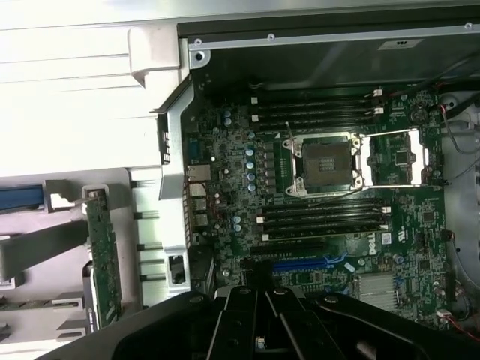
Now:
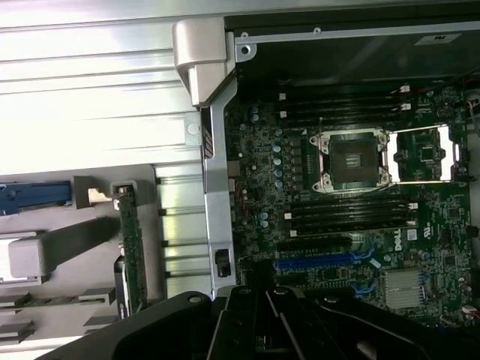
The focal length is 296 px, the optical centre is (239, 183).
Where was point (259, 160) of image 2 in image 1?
[233, 163]
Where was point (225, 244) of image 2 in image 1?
[179, 251]
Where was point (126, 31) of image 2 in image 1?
[100, 35]
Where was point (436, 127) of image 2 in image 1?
[407, 131]
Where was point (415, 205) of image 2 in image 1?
[388, 209]
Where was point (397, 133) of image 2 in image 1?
[370, 136]
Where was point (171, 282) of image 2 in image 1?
[146, 285]
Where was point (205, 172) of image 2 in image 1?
[162, 178]
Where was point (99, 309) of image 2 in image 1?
[73, 313]
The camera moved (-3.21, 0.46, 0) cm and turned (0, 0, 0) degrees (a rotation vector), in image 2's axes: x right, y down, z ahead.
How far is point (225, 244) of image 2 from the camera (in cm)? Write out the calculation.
Match in image 1: (179, 251)
Lens distortion: small
Without the rotation = (179, 251) rotated by (0, 0, 0) degrees = (179, 251)
Parallax in x = 179 - 225 = -46 px
Pixels from centre = 179 - 239 = -60 px
Depth = (focal length · move right - pixels from centre · move ahead) / parallax = (296 · (-3.21) - (-60) · 0) / (-46) = (-950.16 - 0) / (-46) = -950.16 / (-46) = 20.7 cm
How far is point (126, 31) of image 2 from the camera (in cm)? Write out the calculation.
Match in image 1: (100, 35)
Lens distortion: small
Without the rotation = (100, 35) rotated by (0, 0, 0) degrees = (100, 35)
Parallax in x = 100 - 126 = -26 px
Pixels from centre = 100 - 239 = -139 px
Depth = (focal length · move right - pixels from centre · move ahead) / parallax = (296 · (-3.21) - (-139) · 0) / (-26) = (-950.16 - 0) / (-26) = -950.16 / (-26) = 36.5 cm
